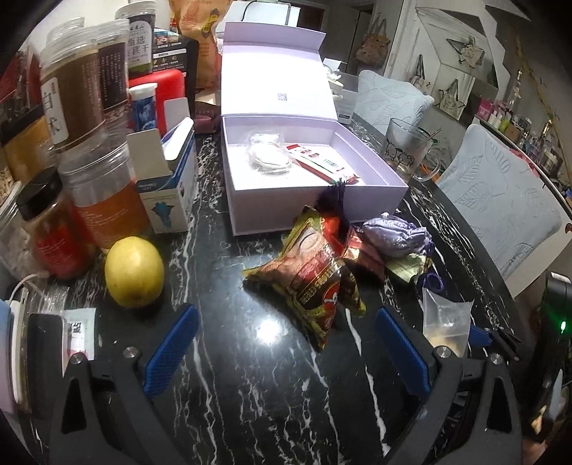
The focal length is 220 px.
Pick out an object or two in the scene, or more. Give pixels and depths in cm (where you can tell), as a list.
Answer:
- round sachet [266,157]: 31.2 cm
- black marble table [250,393]: 13.5 cm
- glass mug [407,150]
- red-white stick packet [321,164]: 33.5 cm
- brown-red snack packet [311,282]: 15.2 cm
- small blue-white carton [168,193]: 18.2 cm

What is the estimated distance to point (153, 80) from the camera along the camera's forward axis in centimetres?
17.4

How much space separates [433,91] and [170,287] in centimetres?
271.5

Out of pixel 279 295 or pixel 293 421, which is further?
pixel 279 295

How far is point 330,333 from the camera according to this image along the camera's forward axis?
177 millimetres

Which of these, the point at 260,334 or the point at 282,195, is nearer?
the point at 260,334

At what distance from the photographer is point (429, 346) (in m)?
0.068

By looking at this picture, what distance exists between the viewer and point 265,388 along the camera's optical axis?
0.139 meters

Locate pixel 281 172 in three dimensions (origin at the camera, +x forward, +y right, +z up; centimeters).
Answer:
(31.8, -0.6, 10.4)

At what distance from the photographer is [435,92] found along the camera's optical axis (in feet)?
4.989

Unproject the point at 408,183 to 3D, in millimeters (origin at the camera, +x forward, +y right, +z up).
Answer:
(387, 251, 119)

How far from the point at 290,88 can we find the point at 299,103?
0.038 metres

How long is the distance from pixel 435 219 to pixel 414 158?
113 mm

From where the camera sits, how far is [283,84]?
34.8 cm

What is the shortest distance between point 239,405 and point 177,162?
0.702 feet

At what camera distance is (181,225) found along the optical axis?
0.708 feet

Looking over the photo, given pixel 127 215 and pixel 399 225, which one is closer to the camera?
pixel 127 215

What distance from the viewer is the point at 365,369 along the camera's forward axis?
0.515ft
